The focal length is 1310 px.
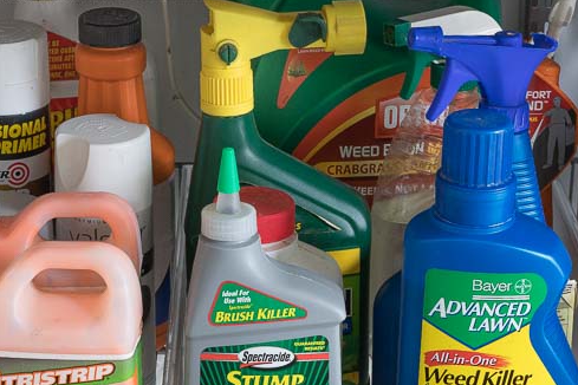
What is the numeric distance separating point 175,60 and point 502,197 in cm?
46

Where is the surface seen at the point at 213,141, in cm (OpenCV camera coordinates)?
(-6, -4, 101)

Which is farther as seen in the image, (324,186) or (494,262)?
(324,186)

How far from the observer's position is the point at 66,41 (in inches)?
45.0

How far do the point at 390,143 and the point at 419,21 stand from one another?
14 centimetres

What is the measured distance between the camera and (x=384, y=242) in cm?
106

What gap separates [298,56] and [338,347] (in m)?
0.34

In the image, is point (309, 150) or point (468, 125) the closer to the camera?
point (468, 125)

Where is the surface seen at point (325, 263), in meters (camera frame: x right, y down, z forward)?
(0.03, 0.05, 0.93)

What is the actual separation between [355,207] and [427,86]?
14 centimetres

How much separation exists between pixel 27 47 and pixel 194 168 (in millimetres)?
160

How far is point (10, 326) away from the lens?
822mm

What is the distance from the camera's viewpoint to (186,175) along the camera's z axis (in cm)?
123

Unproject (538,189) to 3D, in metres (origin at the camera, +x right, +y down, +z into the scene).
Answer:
(0.19, 0.00, 1.02)

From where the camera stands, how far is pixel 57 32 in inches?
44.8

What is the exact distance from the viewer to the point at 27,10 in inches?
44.7

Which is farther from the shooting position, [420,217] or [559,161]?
[559,161]

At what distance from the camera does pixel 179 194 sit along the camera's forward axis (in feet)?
3.88

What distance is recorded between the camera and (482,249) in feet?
2.83

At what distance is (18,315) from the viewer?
83cm

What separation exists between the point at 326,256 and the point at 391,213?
0.41 ft
